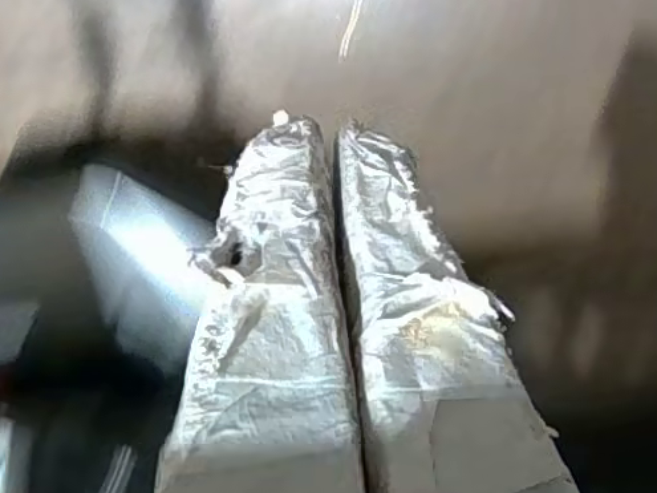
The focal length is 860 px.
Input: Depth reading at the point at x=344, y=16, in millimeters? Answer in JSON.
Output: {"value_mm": 680}
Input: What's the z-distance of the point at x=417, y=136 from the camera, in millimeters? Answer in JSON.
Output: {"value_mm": 709}
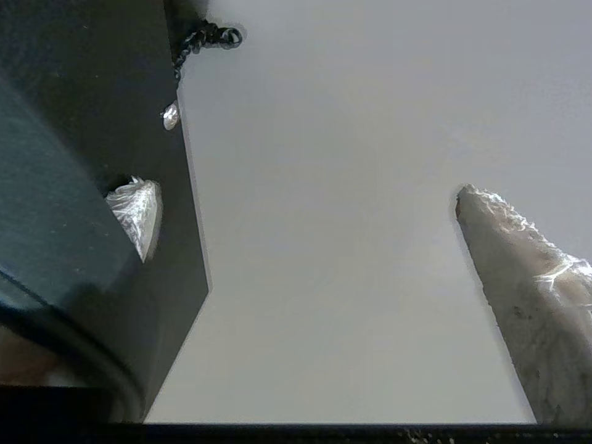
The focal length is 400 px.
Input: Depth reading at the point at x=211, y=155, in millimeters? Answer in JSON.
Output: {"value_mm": 344}
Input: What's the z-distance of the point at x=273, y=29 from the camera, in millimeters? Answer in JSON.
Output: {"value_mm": 320}
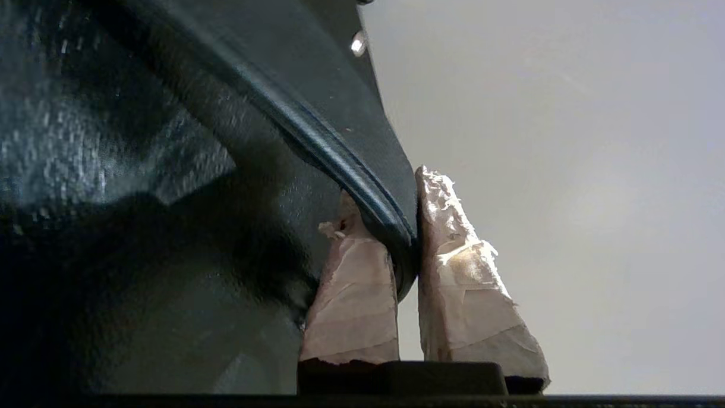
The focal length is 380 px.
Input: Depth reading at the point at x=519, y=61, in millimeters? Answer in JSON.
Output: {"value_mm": 321}
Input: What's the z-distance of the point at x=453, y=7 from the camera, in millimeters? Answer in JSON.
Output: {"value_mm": 327}
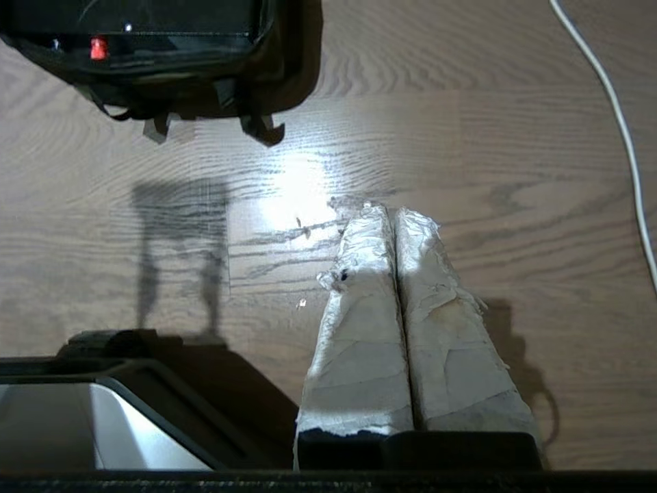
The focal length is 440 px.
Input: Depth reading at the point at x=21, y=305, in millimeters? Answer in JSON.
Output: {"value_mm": 657}
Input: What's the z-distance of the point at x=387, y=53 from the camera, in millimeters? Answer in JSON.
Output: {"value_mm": 607}
